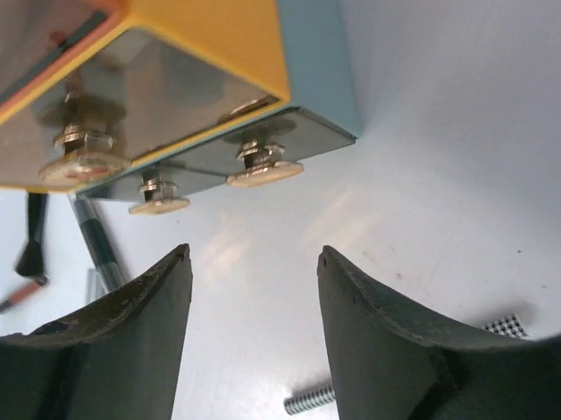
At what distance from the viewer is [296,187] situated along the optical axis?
0.23 m

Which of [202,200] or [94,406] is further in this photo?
[202,200]

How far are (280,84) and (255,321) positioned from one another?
0.507ft

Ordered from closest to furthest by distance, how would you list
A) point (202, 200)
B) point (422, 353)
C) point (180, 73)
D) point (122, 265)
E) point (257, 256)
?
point (422, 353)
point (180, 73)
point (257, 256)
point (202, 200)
point (122, 265)

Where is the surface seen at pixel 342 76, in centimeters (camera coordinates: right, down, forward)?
(3.2, -6.9, 19.9)

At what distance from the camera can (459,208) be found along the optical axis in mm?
183

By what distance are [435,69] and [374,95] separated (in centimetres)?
3.1

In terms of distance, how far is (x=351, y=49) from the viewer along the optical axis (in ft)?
0.71

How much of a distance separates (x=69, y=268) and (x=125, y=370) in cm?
33.5

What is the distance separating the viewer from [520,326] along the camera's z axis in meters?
0.17

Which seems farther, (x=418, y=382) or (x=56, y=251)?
(x=56, y=251)

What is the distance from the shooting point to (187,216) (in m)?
0.28

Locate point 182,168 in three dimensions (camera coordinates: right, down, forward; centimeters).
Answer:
(-5.3, -2.2, 20.7)

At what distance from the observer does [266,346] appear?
0.24m

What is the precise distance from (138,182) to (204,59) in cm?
12.8

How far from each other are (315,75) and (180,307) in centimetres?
11.2

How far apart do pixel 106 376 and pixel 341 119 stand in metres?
0.15

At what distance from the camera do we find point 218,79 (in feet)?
0.40

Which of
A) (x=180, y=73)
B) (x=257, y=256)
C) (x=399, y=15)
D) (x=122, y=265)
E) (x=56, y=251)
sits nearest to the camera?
(x=180, y=73)

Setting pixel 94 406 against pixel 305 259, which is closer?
pixel 94 406

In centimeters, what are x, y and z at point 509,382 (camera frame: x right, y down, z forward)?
(2.7, 2.0, 4.7)

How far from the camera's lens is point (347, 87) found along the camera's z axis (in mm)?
204

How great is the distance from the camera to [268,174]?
18.7cm
